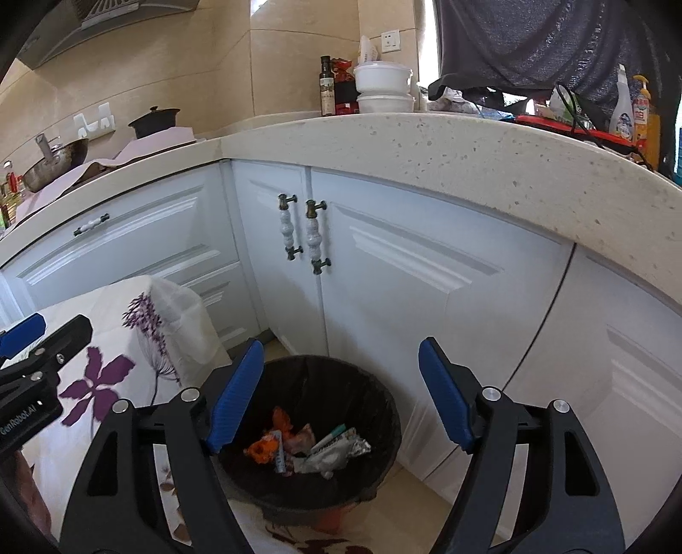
- closest between the surface at (x=484, y=87) and the surface at (x=179, y=131): surface at (x=484, y=87)
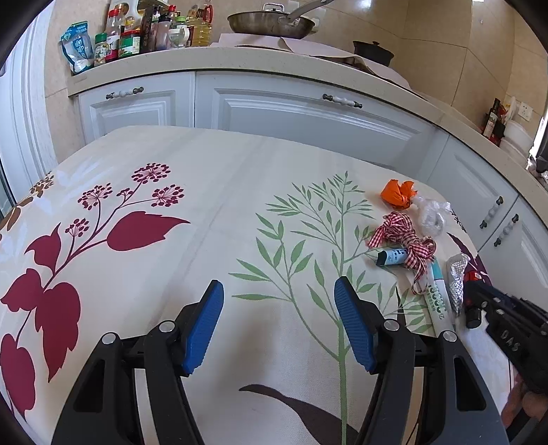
- closest between the surface at (x=230, y=196) and the surface at (x=286, y=55): surface at (x=230, y=196)
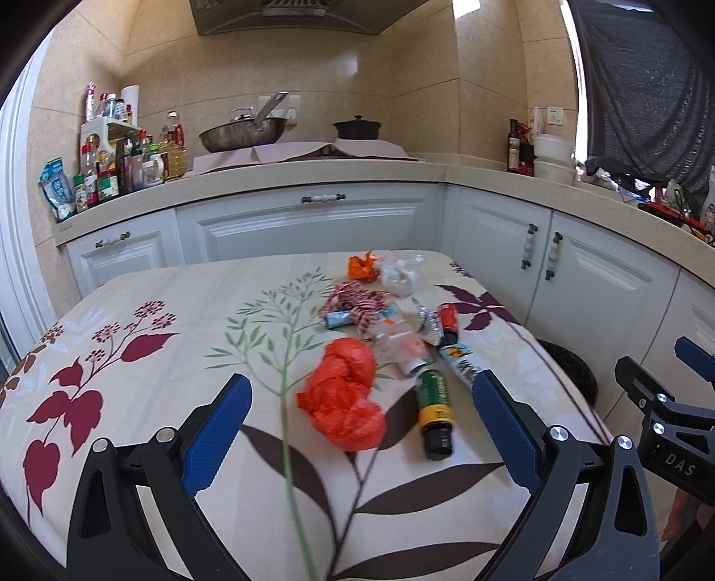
- closest between the surface at (x=186, y=393) and the surface at (x=566, y=232): surface at (x=186, y=393)
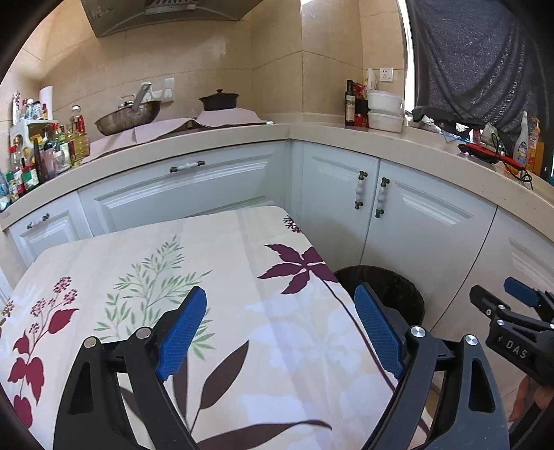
- closest between the surface at (x=259, y=377) and the surface at (x=179, y=149): surface at (x=259, y=377)
